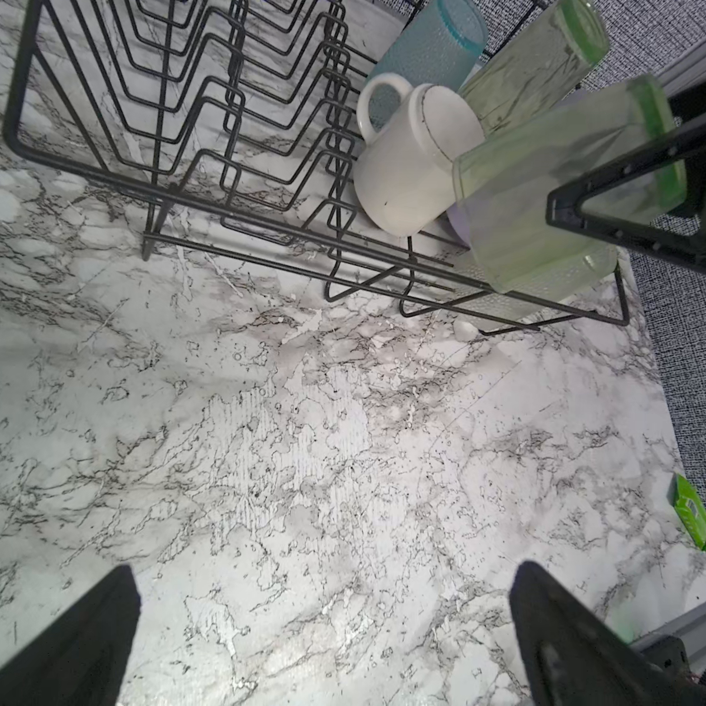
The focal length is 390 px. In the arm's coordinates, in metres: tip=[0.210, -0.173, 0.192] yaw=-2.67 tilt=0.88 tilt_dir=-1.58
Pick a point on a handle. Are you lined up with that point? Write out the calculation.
Handle: at (389, 79)
Spot straight below the gripper: (176, 523)
Gap right in the picture ≈ 0.112 m
Gap up in the picture ≈ 0.302 m
Picture right, in the arm's axes = (cos(yaw), sin(yaw)) = (cos(-2.67), sin(-2.67)) = (-0.891, -0.454)
Picture up, in the arm's axes = (-sin(yaw), cos(yaw)) = (0.454, -0.891)
Move = gap right * picture right + gap up * picture up = 0.112 * (-0.891, -0.454) + 0.302 * (0.454, -0.891) = (0.037, -0.320) m
Goal = tip + move = (0.210, -0.173) + (0.037, -0.320) = (0.247, -0.493) m
Distance to move = sqrt(0.037^2 + (-0.320)^2) = 0.322 m
Lined up (within 0.02 m)? 0.322 >= 0.02, so no
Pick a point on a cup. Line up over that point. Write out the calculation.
Cup: at (405, 165)
Spot straight below the gripper: (176, 523)
Gap right in the picture ≈ 0.130 m
Gap up in the picture ≈ 0.239 m
Picture right, in the arm's axes = (cos(yaw), sin(yaw)) = (cos(-2.67), sin(-2.67)) = (-0.891, -0.454)
Picture up, in the arm's axes = (-sin(yaw), cos(yaw)) = (0.454, -0.891)
Move = gap right * picture right + gap up * picture up = 0.130 * (-0.891, -0.454) + 0.239 * (0.454, -0.891) = (-0.007, -0.272) m
Goal = tip + move = (0.210, -0.173) + (-0.007, -0.272) = (0.203, -0.445) m
Distance to move = sqrt((-0.007)^2 + (-0.272)^2) = 0.272 m
Lined up to begin with (within 0.02 m)? 0.272 >= 0.02, so no
